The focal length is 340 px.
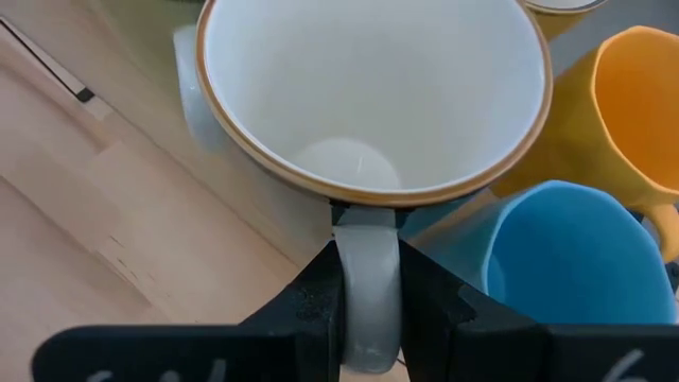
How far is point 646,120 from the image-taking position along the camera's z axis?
0.198 meters

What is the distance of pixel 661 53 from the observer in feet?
0.586

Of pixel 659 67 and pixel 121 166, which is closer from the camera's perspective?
pixel 659 67

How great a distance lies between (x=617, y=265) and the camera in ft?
0.514

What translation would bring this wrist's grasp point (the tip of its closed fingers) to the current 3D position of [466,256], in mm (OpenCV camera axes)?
(43, 8, 34)

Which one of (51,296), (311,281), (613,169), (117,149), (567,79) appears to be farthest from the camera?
(117,149)

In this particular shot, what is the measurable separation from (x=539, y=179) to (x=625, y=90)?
0.074m

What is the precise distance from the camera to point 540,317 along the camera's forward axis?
20.1cm

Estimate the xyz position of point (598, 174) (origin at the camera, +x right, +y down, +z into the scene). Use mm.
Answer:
(123, -9, 161)

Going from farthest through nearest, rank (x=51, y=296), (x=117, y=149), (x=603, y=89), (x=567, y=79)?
(x=117, y=149), (x=51, y=296), (x=603, y=89), (x=567, y=79)

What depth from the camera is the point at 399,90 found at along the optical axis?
132mm

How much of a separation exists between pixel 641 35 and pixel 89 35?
0.313 metres

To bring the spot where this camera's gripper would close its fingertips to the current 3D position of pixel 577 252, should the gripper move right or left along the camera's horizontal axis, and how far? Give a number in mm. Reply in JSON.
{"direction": "right", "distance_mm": 110}

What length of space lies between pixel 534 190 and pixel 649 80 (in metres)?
0.122

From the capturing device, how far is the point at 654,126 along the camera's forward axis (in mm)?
196

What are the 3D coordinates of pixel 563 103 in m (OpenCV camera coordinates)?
(0.114, -0.045, 0.173)

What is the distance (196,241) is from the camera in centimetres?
34.0

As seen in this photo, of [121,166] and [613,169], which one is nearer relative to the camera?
[613,169]

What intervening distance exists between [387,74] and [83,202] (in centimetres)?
33.1

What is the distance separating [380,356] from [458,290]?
0.028m

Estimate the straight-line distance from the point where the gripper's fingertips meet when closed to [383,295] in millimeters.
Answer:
25

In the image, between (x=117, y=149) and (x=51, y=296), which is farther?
(x=117, y=149)

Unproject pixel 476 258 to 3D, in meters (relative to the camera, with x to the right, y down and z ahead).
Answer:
(0.055, 0.026, 0.135)

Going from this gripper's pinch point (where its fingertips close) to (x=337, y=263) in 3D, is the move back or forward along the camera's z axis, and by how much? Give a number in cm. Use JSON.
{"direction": "back", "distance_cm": 2.3}

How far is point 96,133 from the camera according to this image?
1.129ft

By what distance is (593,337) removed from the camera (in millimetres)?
35
